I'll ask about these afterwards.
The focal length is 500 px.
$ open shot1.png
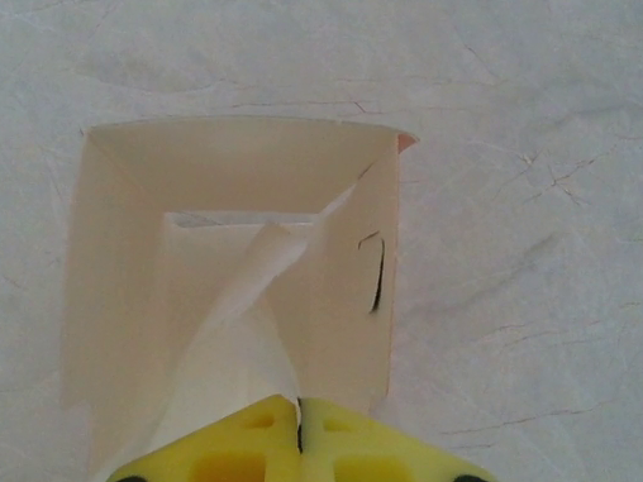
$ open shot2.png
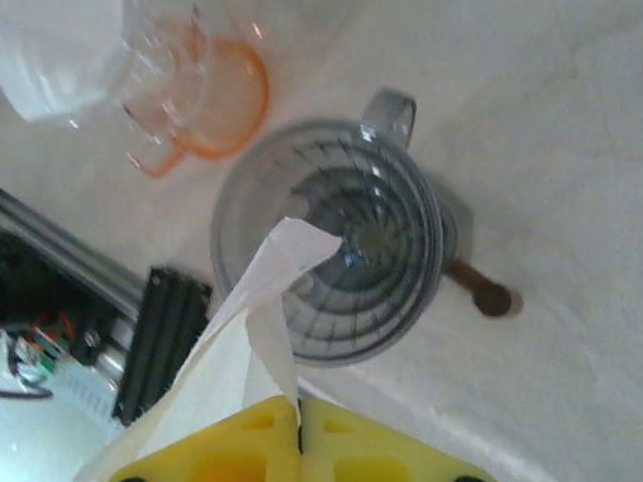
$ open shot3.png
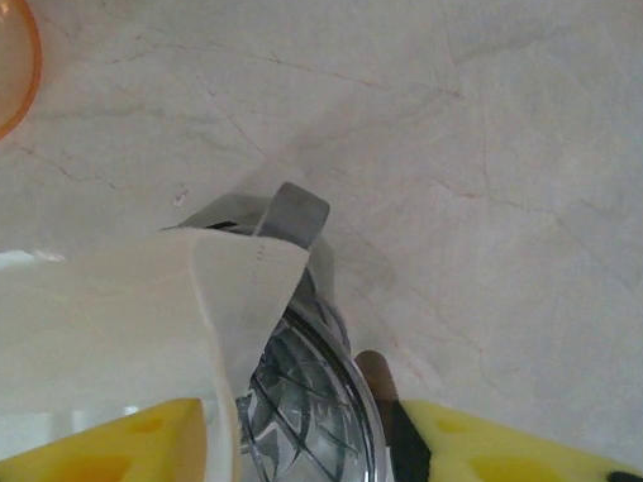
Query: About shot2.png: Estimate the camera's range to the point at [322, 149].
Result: About 217 mm.
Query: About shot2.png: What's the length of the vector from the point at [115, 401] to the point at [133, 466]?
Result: About 436 mm.
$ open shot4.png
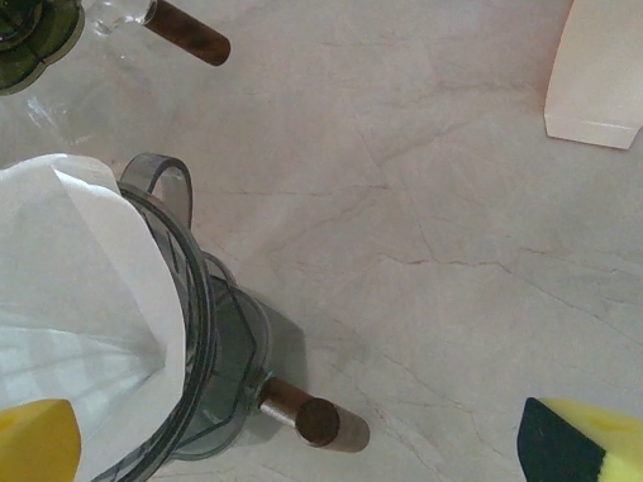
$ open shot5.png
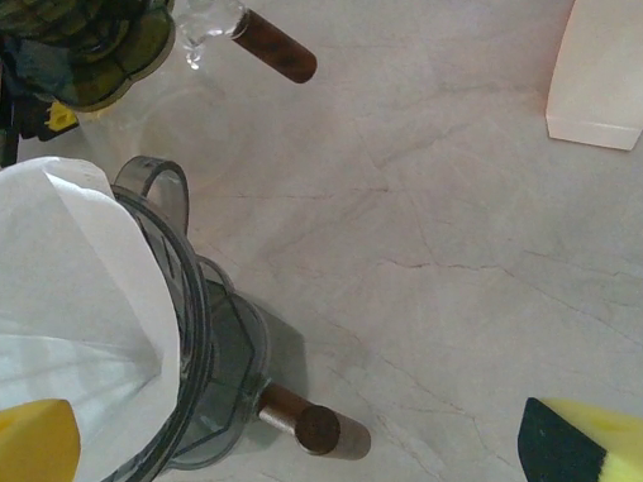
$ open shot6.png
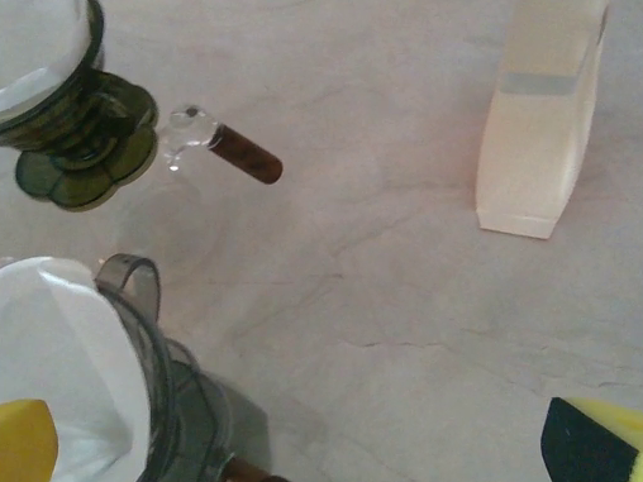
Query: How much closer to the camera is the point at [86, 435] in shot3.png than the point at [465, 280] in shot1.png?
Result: 127 mm.
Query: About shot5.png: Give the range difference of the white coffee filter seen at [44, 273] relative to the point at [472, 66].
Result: About -174 mm.
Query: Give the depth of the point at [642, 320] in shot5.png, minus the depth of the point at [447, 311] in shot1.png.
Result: 76 mm.
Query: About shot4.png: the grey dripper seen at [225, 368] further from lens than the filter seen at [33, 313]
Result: Yep.
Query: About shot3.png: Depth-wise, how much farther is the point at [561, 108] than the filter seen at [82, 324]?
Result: About 174 mm.
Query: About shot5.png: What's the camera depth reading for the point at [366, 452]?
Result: About 266 mm.
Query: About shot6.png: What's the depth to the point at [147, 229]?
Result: About 401 mm.
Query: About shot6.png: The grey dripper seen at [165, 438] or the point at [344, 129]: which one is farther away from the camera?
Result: The point at [344, 129].
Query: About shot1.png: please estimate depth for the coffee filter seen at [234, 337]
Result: About 180 mm.
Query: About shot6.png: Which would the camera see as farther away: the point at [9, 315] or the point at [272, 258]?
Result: The point at [272, 258].
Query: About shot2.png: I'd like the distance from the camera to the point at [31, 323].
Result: About 474 mm.
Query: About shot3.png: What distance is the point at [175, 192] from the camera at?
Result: About 274 mm.
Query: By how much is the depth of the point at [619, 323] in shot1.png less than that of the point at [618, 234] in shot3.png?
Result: 69 mm.
